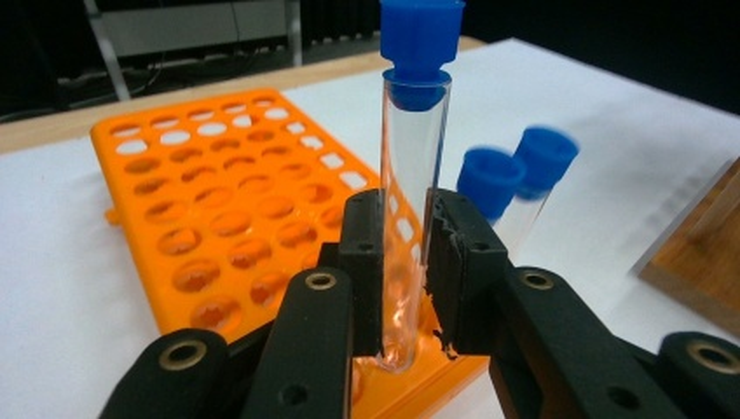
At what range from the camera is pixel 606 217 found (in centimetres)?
27.9

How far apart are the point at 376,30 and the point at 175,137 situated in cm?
263.1

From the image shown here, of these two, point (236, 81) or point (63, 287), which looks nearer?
point (63, 287)

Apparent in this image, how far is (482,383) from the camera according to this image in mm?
176

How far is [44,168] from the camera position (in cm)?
27.0

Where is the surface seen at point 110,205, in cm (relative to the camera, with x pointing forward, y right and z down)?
(24.7, -17.0, -0.3)

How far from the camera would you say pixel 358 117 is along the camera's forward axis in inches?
14.44

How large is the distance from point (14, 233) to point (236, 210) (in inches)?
5.99

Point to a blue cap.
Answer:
(421,37)

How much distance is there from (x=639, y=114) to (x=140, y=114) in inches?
19.36

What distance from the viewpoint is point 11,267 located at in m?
0.204

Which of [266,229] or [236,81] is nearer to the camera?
[266,229]

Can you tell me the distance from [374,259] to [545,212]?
9.46 inches

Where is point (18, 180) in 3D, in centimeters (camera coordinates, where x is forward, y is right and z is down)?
(25.8, -24.2, -2.0)

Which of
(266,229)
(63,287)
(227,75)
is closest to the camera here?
(266,229)

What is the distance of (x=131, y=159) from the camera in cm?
20.6

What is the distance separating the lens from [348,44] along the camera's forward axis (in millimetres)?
2430

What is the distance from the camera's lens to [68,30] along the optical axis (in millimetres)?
1580
